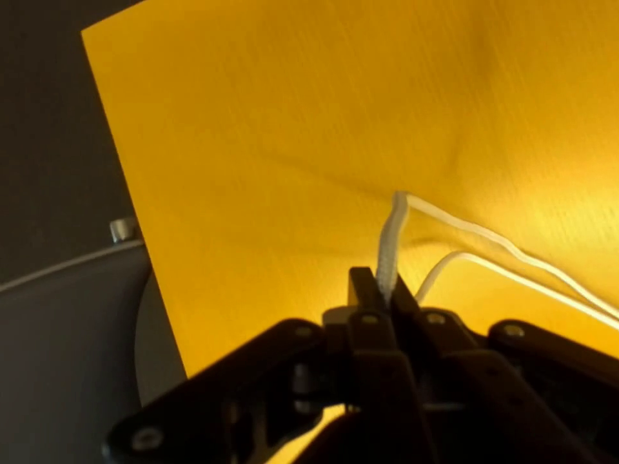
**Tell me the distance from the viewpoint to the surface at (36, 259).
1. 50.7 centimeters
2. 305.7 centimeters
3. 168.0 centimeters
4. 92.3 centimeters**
3

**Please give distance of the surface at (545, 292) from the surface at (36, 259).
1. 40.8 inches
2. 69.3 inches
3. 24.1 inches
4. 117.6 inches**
2

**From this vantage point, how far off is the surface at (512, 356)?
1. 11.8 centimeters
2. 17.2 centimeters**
1

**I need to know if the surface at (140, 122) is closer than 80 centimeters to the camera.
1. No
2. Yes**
2

